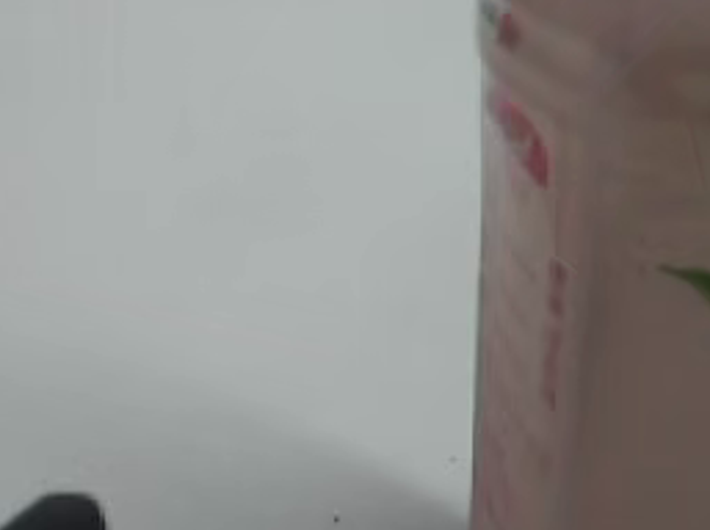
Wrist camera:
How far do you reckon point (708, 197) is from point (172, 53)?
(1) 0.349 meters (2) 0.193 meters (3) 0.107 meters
1
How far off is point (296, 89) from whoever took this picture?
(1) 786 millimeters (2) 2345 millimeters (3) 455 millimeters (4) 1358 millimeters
3
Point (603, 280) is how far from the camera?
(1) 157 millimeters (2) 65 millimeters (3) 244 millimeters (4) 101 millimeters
1
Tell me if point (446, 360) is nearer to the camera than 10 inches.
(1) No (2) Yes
1
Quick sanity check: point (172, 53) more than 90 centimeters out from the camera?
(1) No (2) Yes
1
